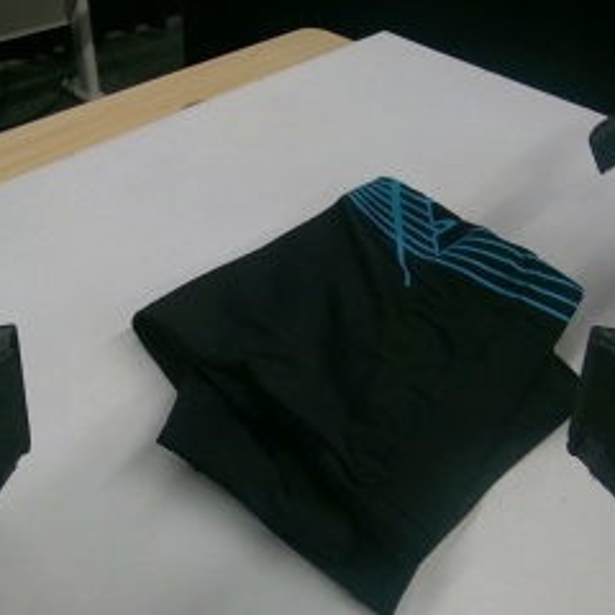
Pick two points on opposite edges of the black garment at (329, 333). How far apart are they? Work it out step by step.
Physical span ~ 16.7 cm
Opposite edges: (236, 260), (504, 470)
Span in pixels = sqrt((504 - 236)**2 + (470 - 260)**2) = 340 px
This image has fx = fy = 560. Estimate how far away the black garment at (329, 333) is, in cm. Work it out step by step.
Distance = focal length * physical span / span in pixels = 560 * 16.7 / 340 = 27.5 cm
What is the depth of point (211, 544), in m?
0.219
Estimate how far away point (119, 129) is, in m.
0.477
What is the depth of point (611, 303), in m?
0.328
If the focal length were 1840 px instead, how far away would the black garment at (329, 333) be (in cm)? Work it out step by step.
Distance = focal length * physical span / span in pixels = 1840 * 16.7 / 340 = 90.4 cm
